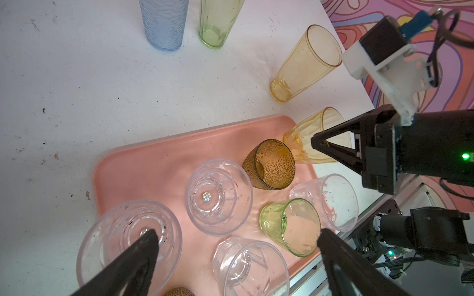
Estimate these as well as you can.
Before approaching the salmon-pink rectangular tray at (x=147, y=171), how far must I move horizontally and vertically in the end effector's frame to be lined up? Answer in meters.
0.137 to the left, 0.059 down
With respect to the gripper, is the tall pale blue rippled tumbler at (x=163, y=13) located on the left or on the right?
left
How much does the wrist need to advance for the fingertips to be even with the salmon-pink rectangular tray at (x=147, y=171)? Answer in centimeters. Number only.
15.1
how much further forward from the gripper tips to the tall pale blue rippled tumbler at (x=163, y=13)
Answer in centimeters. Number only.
25.2
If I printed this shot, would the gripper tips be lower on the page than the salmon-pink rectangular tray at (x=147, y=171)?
yes
